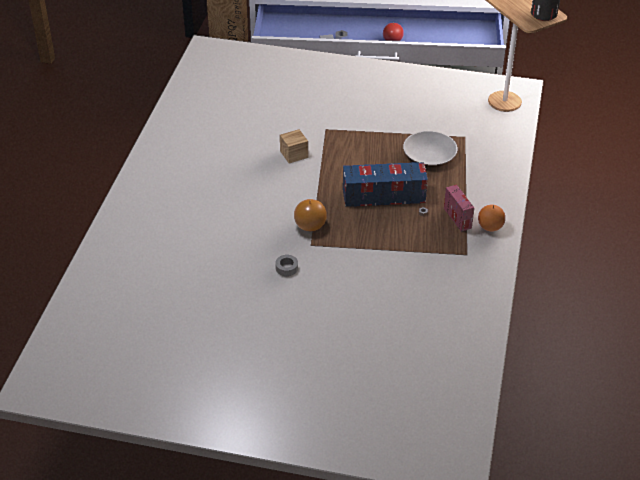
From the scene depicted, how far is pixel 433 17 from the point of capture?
12.460 feet

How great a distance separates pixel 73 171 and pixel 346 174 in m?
1.39

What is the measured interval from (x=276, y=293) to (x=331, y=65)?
902 mm

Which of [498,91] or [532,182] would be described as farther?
[532,182]

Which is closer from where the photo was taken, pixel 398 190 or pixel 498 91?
pixel 398 190

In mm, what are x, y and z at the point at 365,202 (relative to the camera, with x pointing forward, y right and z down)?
(2792, 110, -91)

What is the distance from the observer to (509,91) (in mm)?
3137

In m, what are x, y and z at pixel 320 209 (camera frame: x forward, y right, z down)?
(2.694, 0.001, -0.071)

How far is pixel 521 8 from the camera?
2877mm

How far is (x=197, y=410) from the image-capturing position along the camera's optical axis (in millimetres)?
2342

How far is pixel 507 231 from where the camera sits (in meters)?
2.74

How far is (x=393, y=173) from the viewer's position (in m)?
2.77

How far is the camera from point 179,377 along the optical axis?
2405 millimetres

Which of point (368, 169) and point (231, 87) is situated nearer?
point (368, 169)

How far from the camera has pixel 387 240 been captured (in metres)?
2.71

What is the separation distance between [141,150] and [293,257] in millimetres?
573

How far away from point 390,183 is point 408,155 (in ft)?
0.57
